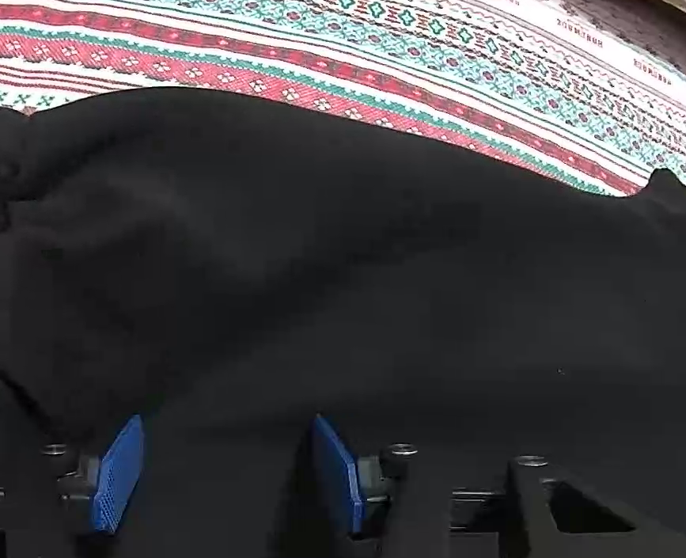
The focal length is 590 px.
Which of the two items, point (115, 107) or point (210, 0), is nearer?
point (115, 107)

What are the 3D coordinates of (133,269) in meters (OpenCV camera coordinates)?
(-0.051, -0.002, 0.137)

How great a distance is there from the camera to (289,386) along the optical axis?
148mm

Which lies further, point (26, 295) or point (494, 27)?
point (494, 27)

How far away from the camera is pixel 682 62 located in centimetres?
42.8

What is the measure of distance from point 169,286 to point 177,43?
0.159 meters

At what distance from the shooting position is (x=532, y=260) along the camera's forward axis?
7.16 inches

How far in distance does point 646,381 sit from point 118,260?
6.66 inches

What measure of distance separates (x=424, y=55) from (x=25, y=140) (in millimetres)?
217

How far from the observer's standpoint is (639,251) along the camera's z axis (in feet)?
0.696

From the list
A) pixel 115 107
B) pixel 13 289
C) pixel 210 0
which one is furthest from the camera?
pixel 210 0

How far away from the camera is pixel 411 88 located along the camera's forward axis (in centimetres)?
27.8

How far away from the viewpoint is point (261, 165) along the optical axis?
15.3cm

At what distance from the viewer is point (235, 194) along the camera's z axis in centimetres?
15.0

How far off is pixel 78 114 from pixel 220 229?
2.10 inches

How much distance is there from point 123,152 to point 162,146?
11mm

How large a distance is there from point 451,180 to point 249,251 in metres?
0.066

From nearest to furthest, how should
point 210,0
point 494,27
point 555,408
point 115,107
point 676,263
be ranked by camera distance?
point 115,107 → point 555,408 → point 676,263 → point 210,0 → point 494,27

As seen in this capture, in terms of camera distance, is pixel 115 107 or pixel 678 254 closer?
pixel 115 107

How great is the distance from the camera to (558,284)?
18.3 cm

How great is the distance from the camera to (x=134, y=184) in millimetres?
143

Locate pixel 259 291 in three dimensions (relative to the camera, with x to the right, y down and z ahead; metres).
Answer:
(-0.021, 0.003, 0.147)

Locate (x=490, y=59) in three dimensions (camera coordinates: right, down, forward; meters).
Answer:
(0.088, -0.123, 0.314)
